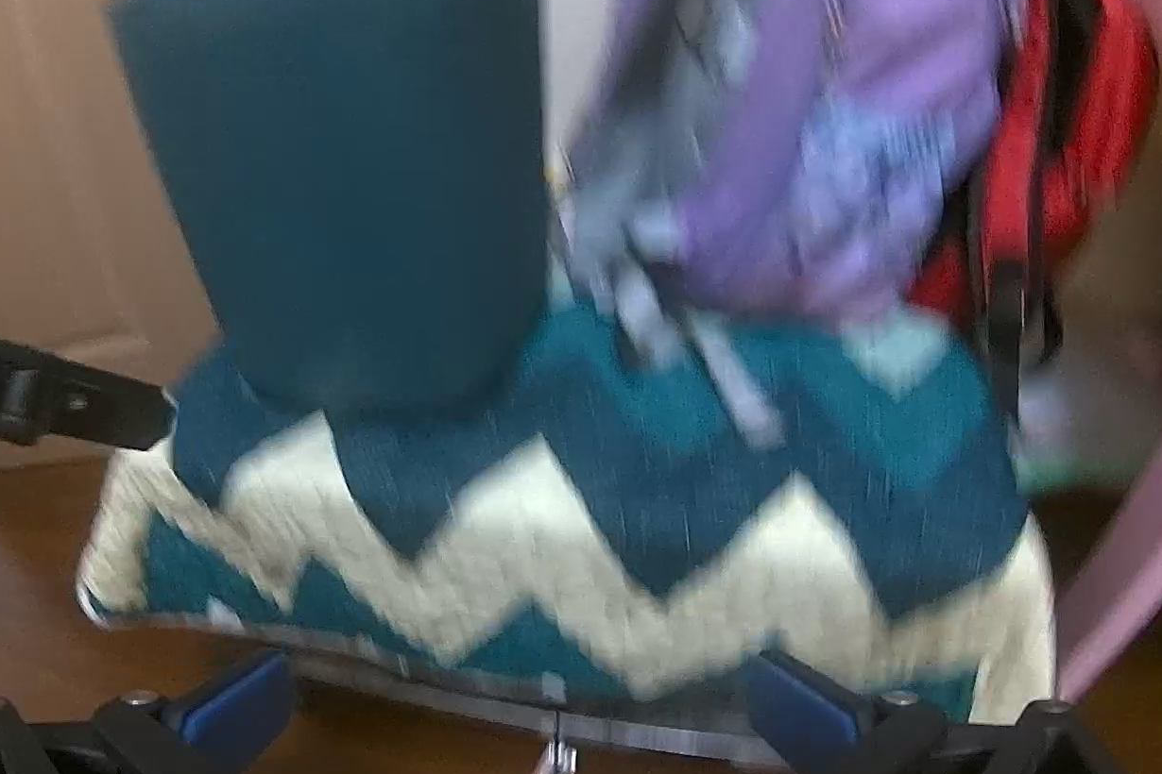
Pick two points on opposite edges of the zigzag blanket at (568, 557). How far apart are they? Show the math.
Actual span ≈ 28.2 cm
Edges: (562, 696), (579, 306)
Apparent span = √((579 - 562)² + (696 - 306)²) = 390 px
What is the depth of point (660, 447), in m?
0.41
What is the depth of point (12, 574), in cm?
88.3
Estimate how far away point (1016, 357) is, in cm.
40.8
